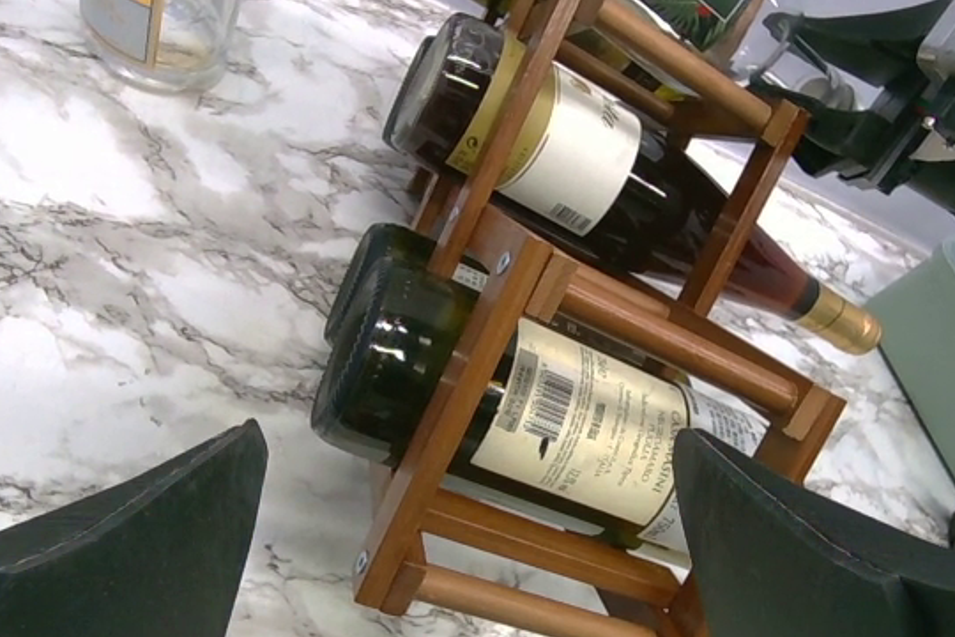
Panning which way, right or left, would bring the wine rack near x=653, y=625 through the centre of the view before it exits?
Right
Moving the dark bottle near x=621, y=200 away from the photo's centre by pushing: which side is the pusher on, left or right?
Left
